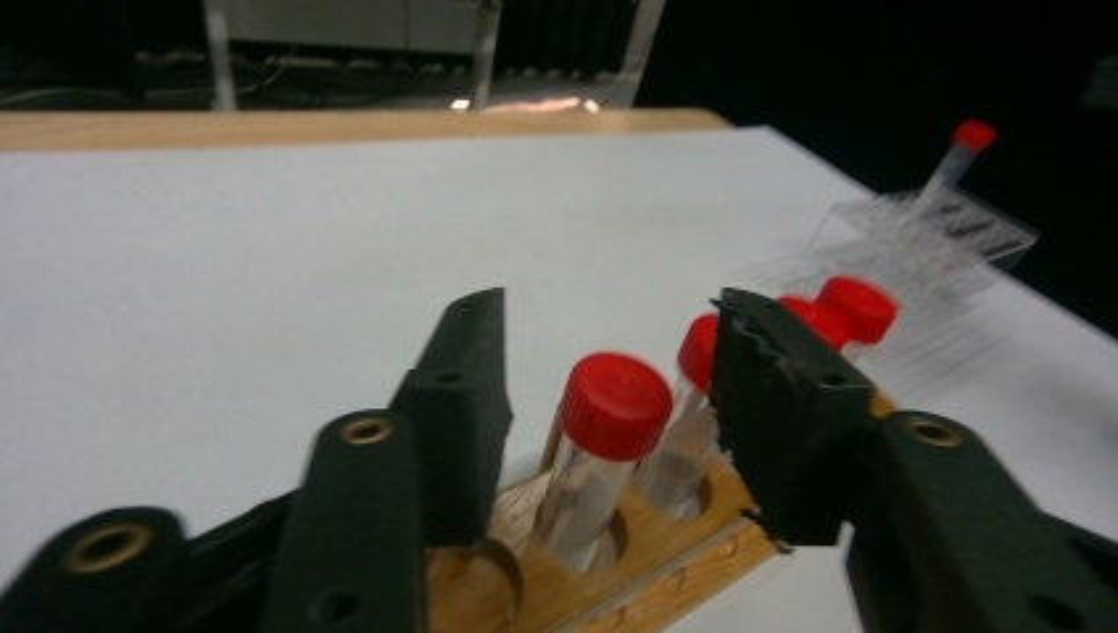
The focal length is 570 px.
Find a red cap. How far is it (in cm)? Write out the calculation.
Position in the image: (860, 301)
Edges: (831, 278), (884, 330)
Size in pixels = √((884 − 831)² + (330 − 278)²) = 74 px
Real size ≈ 2.0 cm
Distance = focal length × real size / size in pixels = 570 × 2.0 / 74 = 15.4 cm
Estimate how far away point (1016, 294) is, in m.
0.511
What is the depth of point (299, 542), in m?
0.053
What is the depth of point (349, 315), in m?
0.291
